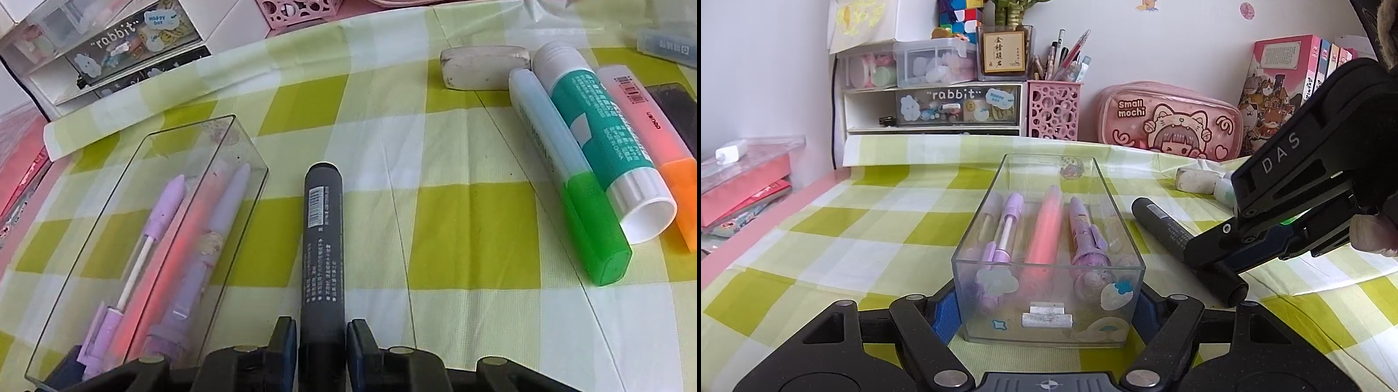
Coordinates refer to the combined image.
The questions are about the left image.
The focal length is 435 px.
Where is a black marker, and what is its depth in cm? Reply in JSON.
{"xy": [323, 232], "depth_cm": 18.6}
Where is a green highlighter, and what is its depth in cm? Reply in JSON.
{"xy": [572, 174], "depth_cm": 15.1}
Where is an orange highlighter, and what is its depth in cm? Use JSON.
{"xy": [670, 168], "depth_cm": 13.7}
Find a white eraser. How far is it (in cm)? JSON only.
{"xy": [484, 67], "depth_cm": 21.4}
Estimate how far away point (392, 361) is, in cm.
9.8
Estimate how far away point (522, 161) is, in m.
0.189
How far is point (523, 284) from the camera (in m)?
0.155
